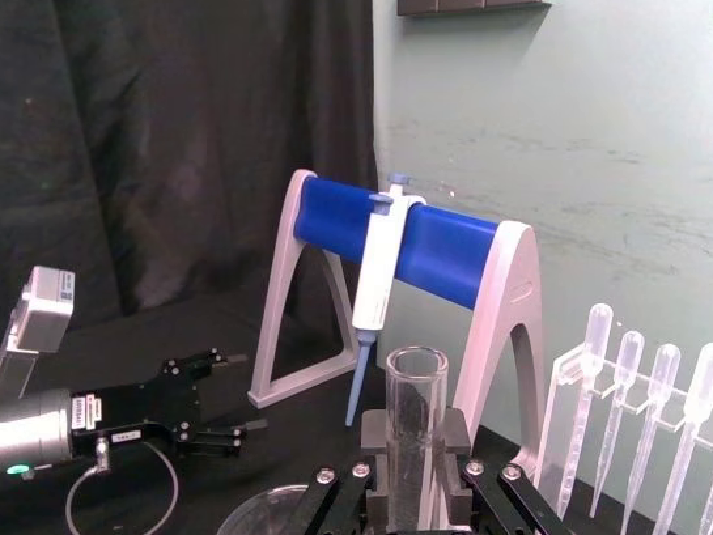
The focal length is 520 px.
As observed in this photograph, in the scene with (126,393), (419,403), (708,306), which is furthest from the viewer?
(708,306)

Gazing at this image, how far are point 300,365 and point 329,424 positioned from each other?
0.133 meters

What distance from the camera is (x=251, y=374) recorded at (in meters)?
0.682

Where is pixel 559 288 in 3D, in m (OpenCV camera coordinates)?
(0.315, 0.033, 0.790)

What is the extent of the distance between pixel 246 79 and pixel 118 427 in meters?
0.596

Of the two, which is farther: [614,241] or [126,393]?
[614,241]

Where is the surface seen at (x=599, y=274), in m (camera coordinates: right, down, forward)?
(0.354, 0.010, 0.734)

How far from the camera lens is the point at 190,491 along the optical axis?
19.43 inches

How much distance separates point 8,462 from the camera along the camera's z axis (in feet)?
1.246

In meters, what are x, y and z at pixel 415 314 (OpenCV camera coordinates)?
(0.120, 0.096, 1.043)

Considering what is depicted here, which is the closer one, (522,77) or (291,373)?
(291,373)

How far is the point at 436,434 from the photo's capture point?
14.3 cm

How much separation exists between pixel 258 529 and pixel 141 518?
0.620ft

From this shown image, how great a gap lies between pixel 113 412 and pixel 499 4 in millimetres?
688

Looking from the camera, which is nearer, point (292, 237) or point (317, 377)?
point (292, 237)

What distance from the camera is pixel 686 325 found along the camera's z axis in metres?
0.665

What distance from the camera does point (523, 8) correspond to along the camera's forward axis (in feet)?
2.341

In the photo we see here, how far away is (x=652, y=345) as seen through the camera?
2.318ft

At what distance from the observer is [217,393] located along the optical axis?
2.116 feet

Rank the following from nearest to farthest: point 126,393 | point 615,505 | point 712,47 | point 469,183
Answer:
point 126,393 < point 615,505 < point 712,47 < point 469,183

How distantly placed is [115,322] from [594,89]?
30.62 inches

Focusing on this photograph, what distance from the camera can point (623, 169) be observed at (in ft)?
2.204

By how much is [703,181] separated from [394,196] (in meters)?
0.430
